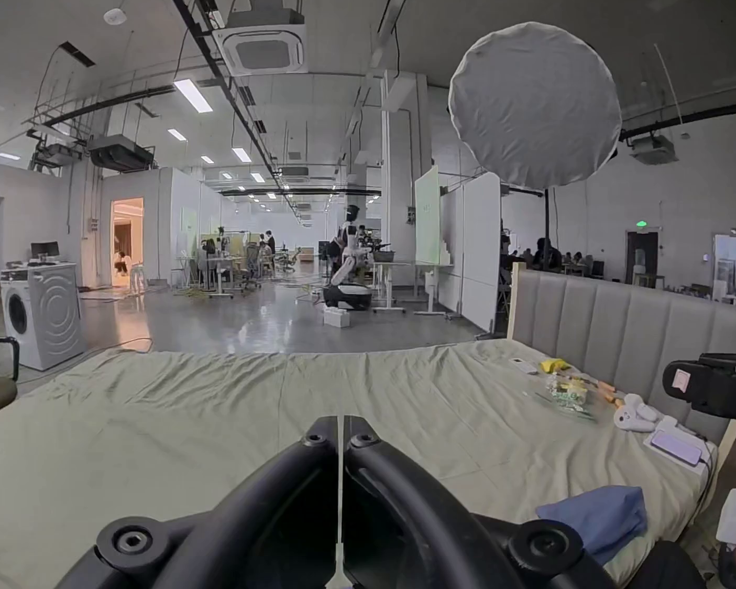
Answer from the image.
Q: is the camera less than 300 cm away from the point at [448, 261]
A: no
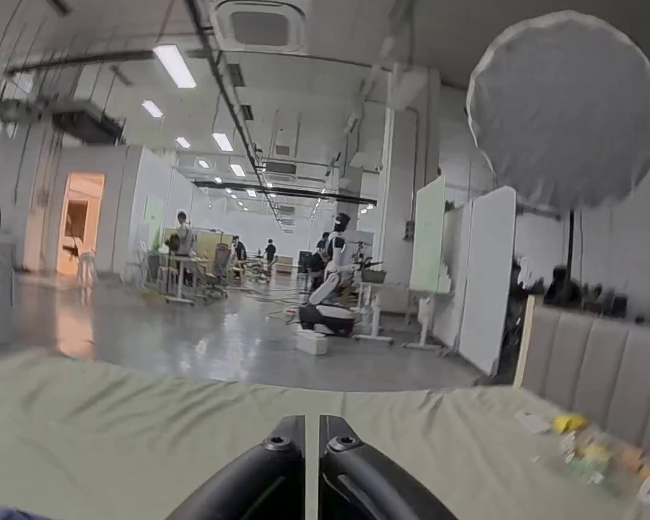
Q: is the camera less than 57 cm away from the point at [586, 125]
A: no
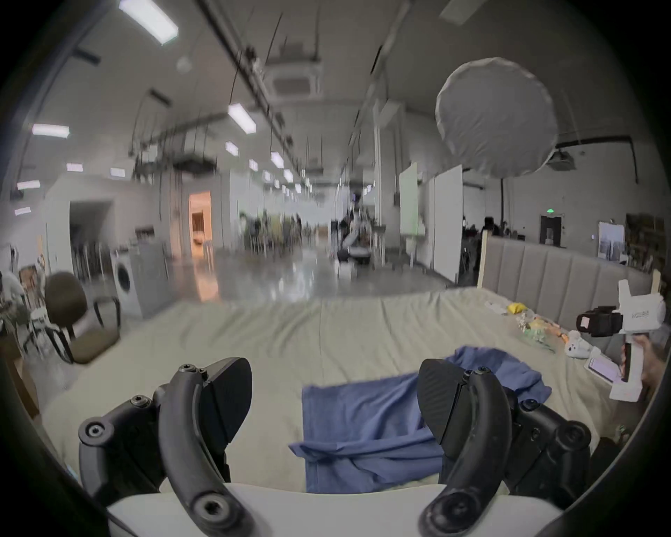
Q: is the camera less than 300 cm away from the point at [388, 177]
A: no
